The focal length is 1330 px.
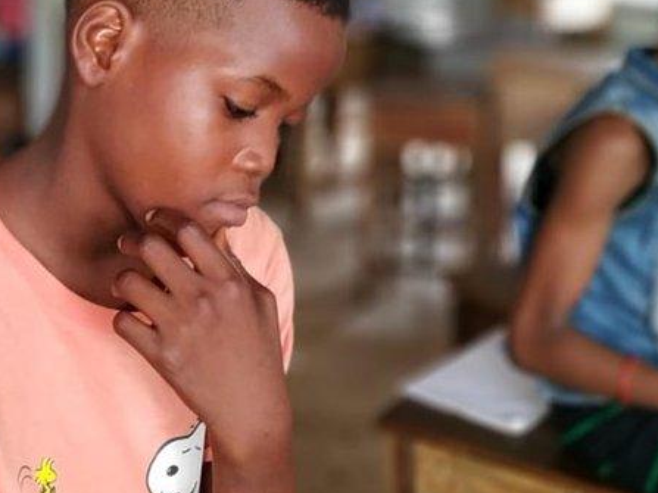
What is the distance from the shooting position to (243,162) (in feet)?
3.45

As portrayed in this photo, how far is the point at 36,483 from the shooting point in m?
1.08

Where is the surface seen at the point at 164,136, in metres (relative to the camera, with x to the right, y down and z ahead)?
(-0.13, -0.09, 1.04)

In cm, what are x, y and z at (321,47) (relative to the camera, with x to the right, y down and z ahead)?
(-1, -16, 107)

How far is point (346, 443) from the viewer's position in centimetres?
343

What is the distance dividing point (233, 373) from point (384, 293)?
12.4 ft

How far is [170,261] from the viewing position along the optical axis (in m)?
1.04

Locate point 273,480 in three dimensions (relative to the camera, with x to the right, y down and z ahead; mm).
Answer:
(-47, 197, 1114)

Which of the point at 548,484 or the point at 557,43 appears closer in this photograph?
the point at 548,484

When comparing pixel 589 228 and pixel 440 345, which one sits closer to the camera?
pixel 589 228

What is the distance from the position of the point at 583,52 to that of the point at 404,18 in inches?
62.5

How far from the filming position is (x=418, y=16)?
697 centimetres

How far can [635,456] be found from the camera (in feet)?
5.56

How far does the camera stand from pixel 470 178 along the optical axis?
4.57 metres

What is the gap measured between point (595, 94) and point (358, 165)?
5.14 meters

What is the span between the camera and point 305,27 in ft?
3.44

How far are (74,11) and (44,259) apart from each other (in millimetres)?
205

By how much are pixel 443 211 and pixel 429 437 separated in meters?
4.38

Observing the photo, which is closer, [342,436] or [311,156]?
[342,436]

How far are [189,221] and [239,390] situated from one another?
5.7 inches

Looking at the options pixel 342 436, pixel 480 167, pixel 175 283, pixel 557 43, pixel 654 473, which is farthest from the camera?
pixel 557 43

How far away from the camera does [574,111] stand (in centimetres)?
177

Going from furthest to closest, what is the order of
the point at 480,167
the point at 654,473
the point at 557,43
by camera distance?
the point at 557,43 → the point at 480,167 → the point at 654,473
